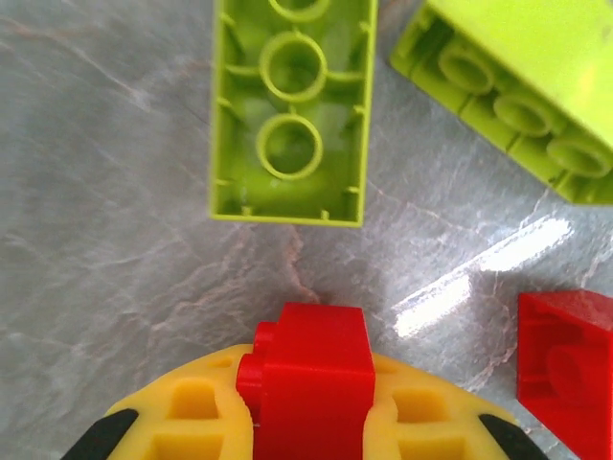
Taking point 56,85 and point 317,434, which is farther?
point 56,85

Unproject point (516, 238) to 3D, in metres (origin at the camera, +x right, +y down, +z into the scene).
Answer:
(0.058, 0.002, 0.101)

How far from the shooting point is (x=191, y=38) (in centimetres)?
9.6

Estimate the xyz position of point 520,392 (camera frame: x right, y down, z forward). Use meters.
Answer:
(0.061, 0.045, 0.104)

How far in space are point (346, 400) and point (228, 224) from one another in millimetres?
55

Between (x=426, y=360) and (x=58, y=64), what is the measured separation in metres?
0.126

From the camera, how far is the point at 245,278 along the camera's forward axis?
0.102 m

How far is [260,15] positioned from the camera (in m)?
0.084

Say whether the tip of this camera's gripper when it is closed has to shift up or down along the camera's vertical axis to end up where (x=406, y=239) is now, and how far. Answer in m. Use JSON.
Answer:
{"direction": "up", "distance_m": 0.033}

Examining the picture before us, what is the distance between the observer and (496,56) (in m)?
0.067

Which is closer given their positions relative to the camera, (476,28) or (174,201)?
(476,28)

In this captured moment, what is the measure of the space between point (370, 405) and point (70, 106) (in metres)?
0.101

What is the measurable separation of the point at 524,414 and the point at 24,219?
14.9 centimetres

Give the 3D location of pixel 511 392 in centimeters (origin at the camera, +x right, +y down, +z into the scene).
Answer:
(6.0, 4.6, 10.6)

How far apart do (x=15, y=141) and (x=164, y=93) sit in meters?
0.041

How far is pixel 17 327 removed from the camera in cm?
10.3

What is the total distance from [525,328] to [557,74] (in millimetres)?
66

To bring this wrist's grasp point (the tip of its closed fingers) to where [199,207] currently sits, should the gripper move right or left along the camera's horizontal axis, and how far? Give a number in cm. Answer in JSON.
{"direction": "left", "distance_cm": 2.8}

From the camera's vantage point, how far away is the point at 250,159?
9.8 centimetres

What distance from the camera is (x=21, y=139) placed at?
98 millimetres

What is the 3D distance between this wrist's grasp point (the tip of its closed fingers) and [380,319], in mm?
25

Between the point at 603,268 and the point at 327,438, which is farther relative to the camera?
the point at 603,268

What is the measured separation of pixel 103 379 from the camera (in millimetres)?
105

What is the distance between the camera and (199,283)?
0.102 m

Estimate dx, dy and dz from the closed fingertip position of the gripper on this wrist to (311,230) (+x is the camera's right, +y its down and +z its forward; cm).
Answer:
(0.1, -3.5, 0.7)
